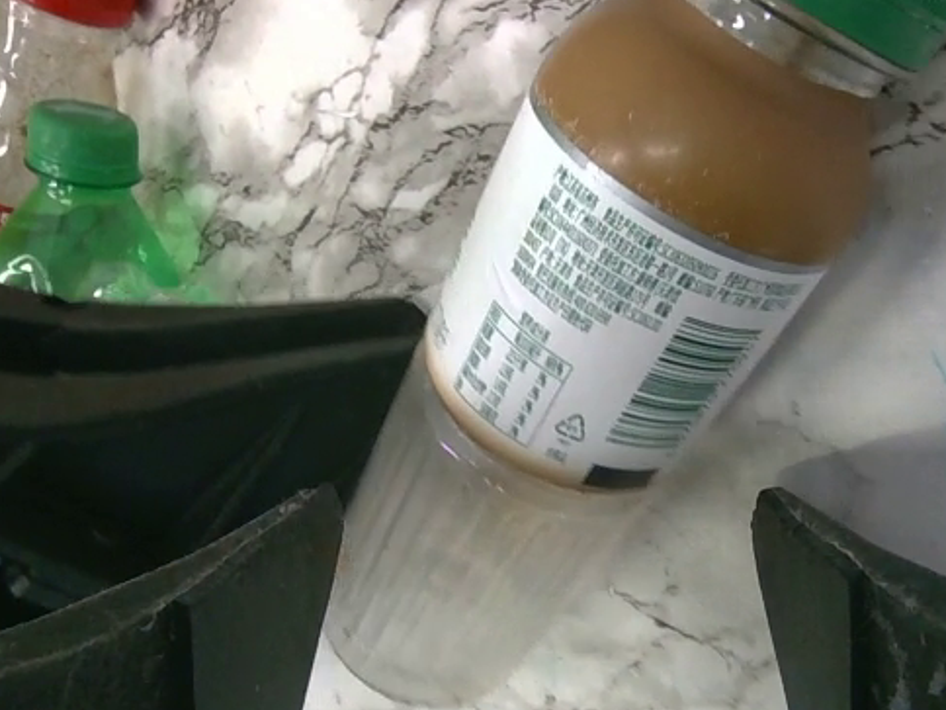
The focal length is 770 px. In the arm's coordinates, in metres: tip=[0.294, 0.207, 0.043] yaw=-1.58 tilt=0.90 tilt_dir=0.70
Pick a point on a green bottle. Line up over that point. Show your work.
Green bottle: at (81, 241)
Where the gripper would land: (544, 509)
Error right in the picture ≈ -0.185 m
Error up in the picture ≈ 0.052 m
Picture right, in the arm's axes = (cos(yaw), sin(yaw)) = (cos(-1.58), sin(-1.58)) = (-0.009, -1.000)
Picture up, in the arm's axes = (-sin(yaw), cos(yaw)) = (1.000, -0.009)
Move = error right × picture right + error up × picture up = -0.185 × (-0.009, -1.000) + 0.052 × (1.000, -0.009) = (0.054, 0.185) m
Goal = tip + move = (0.294, 0.207) + (0.054, 0.185) = (0.348, 0.392) m
Length of the move = √(0.054² + 0.185²) = 0.193 m
Lined up to begin with (within 0.02 m)? 0.193 ≥ 0.02, so no
